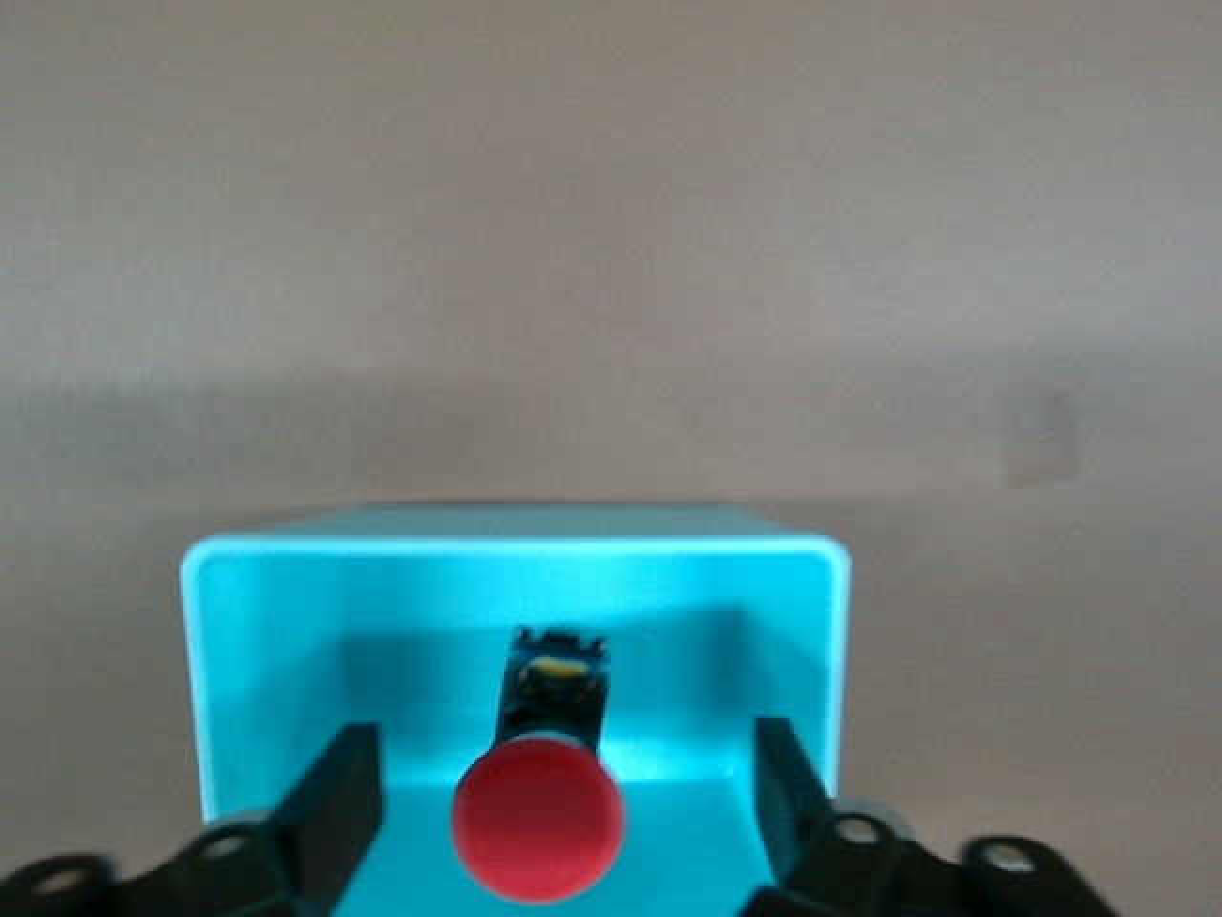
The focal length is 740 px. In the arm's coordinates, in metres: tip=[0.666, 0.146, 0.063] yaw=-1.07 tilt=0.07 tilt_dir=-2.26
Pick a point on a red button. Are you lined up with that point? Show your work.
Red button: at (539, 826)
Going straight down, the gripper lands at: (570, 746)
Error right in the image ≈ -0.007 m
Error up in the image ≈ -0.015 m
Image right, in the arm's axes = (cos(yaw), sin(yaw)) = (cos(-1.07), sin(-1.07)) = (0.480, -0.877)
Image up, in the arm's axes = (-sin(yaw), cos(yaw)) = (0.877, 0.480)
Move = error right × image right + error up × image up = -0.007 × (0.480, -0.877) + (-0.015) × (0.877, 0.480) = (-0.017, -0.001) m
Target = tip + move = (0.666, 0.146) + (-0.017, -0.001) = (0.649, 0.145) m
Length of the move = √((-0.017)² + (-0.001)²) = 0.017 m
Lined up (within 0.02 m)? 0.017 < 0.02, so yes
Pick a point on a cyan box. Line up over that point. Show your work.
Cyan box: at (516, 545)
Going straight down, the gripper lands at: (570, 746)
Error right in the image ≈ -0.011 m
Error up in the image ≈ 0.044 m
Image right, in the arm's axes = (cos(yaw), sin(yaw)) = (cos(-1.07), sin(-1.07)) = (0.480, -0.877)
Image up, in the arm's axes = (-sin(yaw), cos(yaw)) = (0.877, 0.480)
Move = error right × image right + error up × image up = -0.011 × (0.480, -0.877) + 0.044 × (0.877, 0.480) = (0.033, 0.031) m
Target = tip + move = (0.666, 0.146) + (0.033, 0.031) = (0.699, 0.177) m
Length of the move = √(0.033² + 0.031²) = 0.045 m
Lined up already (within 0.02 m)? 0.045 ≥ 0.02, so no
